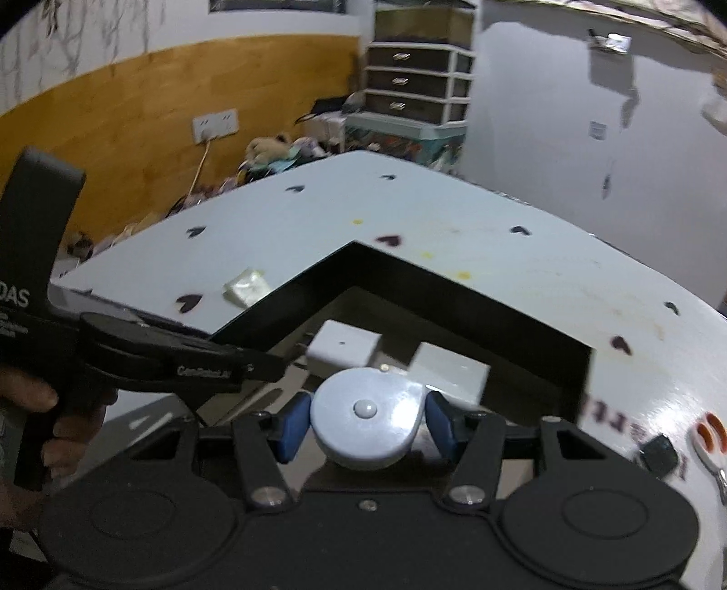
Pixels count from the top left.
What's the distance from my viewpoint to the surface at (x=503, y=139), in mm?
1033 mm
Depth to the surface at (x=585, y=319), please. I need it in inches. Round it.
12 in
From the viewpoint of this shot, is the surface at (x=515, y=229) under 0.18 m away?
no
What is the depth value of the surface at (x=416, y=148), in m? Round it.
0.96 m
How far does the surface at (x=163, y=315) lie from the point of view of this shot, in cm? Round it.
29 cm
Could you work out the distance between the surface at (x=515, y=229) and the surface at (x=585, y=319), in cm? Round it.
19 cm
